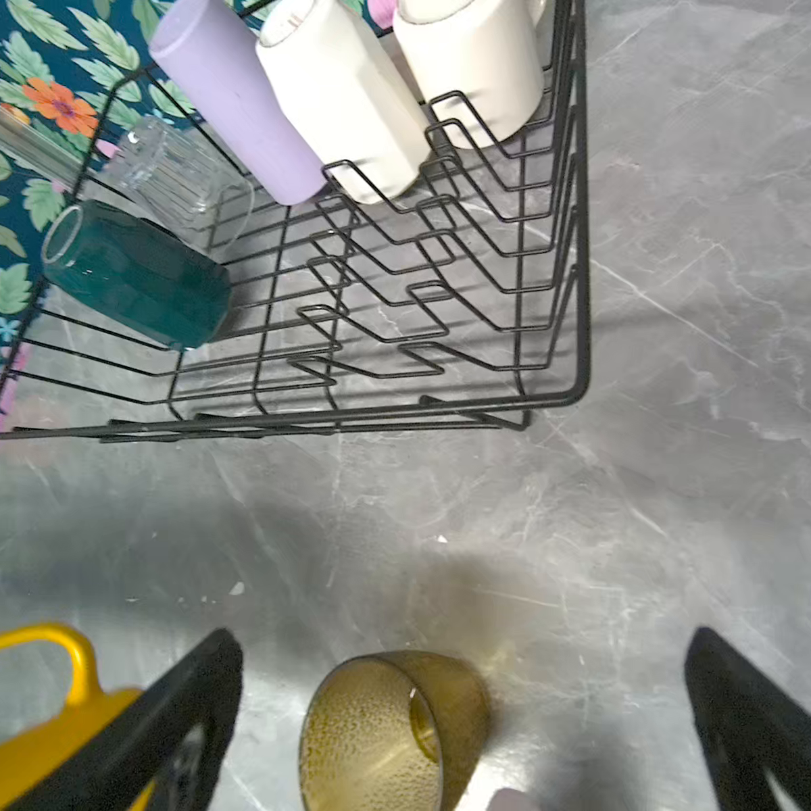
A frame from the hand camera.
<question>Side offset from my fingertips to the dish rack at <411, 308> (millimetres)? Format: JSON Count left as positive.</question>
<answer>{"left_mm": 31}</answer>
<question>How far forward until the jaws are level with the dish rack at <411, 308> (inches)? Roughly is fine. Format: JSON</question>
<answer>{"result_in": 11}</answer>
